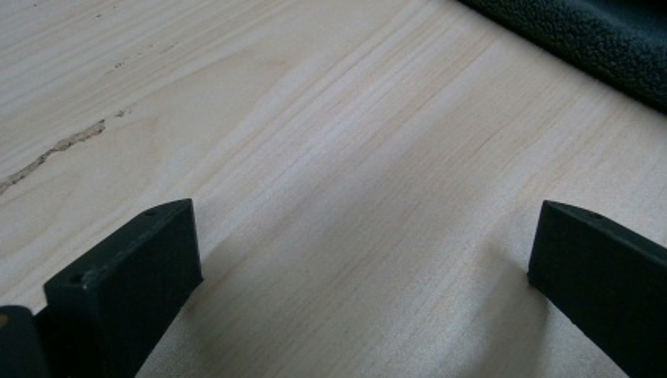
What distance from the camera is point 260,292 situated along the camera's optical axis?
96mm

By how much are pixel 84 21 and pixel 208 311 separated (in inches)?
5.49

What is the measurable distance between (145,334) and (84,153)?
83mm

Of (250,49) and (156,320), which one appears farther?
(250,49)

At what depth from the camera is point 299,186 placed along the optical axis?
0.11 metres

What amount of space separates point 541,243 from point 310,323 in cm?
6.2

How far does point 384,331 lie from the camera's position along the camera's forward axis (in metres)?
0.09

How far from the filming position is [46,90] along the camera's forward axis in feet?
0.42

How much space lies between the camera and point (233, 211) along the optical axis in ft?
0.35

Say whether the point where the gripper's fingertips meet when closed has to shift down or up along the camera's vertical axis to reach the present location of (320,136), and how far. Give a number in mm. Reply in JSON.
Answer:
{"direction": "up", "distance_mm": 26}

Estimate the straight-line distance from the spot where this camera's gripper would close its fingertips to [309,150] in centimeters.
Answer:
2.8

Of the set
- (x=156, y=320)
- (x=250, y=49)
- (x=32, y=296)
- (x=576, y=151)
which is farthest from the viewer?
(x=250, y=49)

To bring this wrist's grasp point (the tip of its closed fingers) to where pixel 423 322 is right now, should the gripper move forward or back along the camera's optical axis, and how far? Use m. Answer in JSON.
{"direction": "back", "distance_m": 0.021}

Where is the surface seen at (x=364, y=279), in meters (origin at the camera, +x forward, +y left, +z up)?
(0.098, -0.009, -0.026)

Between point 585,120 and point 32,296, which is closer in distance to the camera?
point 32,296

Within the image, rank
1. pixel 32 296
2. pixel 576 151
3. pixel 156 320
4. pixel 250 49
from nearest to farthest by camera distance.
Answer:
pixel 156 320 → pixel 32 296 → pixel 576 151 → pixel 250 49

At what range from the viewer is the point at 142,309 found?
6.3 cm

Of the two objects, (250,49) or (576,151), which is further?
(250,49)

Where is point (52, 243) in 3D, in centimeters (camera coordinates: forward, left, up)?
(10.2, 8.5, -1.6)

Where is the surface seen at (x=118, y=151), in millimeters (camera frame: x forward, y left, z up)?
(117, 74, 13)

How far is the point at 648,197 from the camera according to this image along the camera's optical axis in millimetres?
110

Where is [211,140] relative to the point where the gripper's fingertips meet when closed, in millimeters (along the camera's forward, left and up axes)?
(5, 52, 24)

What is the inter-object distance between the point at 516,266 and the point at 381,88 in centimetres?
7.7

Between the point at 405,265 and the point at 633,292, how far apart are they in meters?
0.05

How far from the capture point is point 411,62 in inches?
5.36

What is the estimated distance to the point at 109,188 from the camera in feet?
0.36

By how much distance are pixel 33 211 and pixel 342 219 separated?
0.318ft
